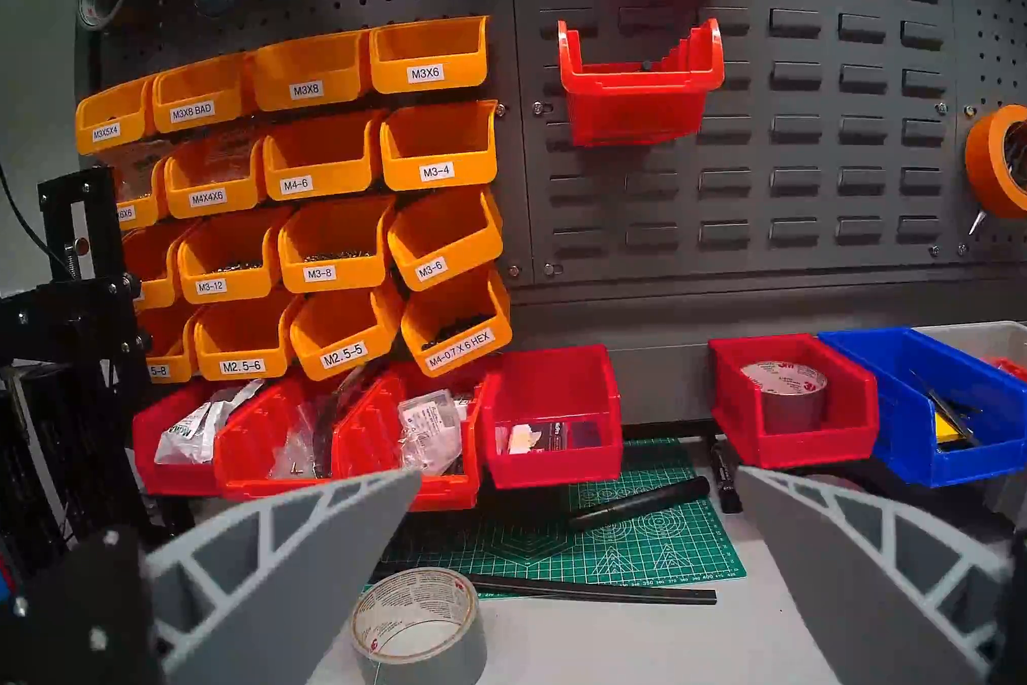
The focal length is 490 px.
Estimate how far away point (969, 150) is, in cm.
45.3
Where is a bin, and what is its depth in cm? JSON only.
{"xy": [466, 219], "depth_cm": 45.5}
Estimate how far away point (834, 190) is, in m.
0.48
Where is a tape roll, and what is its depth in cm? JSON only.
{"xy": [416, 625], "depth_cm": 34.8}
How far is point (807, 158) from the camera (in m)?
0.47
